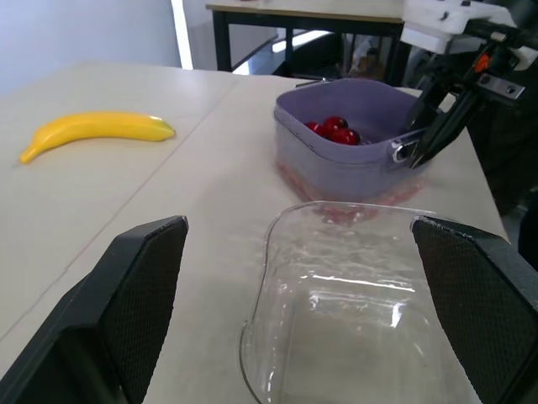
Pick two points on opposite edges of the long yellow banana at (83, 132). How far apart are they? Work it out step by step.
Real span ≈ 16.3 cm
Edges: (32, 141), (161, 120)
Apparent span = √((161 − 32)² + (141 − 120)²) = 131 px
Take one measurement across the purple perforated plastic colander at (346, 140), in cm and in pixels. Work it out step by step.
Real span ≈ 14.4 cm
Edges: (276, 145), (419, 135)
Apparent span = √((419 − 276)² + (145 − 135)²) = 143 px
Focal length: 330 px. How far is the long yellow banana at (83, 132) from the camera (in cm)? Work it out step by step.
Depth = focal length × real span ÷ apparent span = 330 × 16.3 ÷ 131 = 41.1 cm
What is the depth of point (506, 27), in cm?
21.8
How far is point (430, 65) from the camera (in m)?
0.292
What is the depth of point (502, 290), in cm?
6.4
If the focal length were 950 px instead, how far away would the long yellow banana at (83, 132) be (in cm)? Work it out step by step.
Depth = focal length × real span ÷ apparent span = 950 × 16.3 ÷ 131 = 118.2 cm
